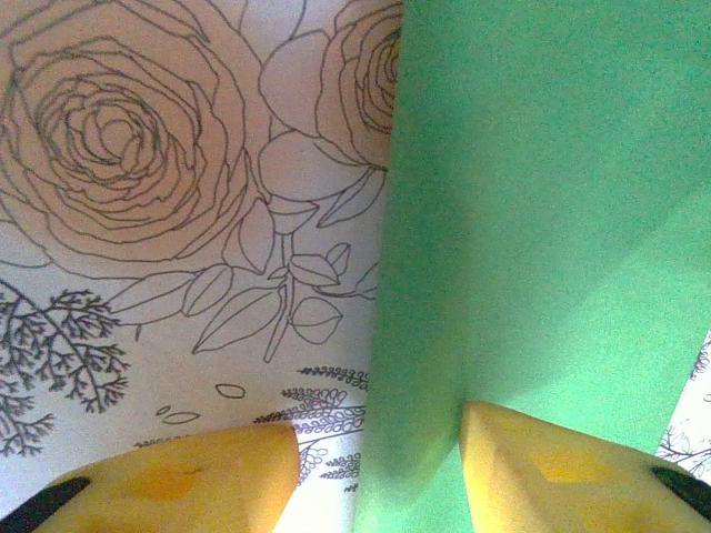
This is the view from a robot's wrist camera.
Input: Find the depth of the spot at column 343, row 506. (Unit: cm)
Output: 10.0cm
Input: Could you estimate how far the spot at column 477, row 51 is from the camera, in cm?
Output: 6.5cm
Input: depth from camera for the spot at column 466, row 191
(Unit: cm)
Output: 7.4cm
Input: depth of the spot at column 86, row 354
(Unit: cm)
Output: 7.0cm
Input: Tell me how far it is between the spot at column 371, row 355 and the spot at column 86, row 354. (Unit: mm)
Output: 49mm
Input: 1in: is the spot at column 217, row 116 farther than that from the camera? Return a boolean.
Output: true
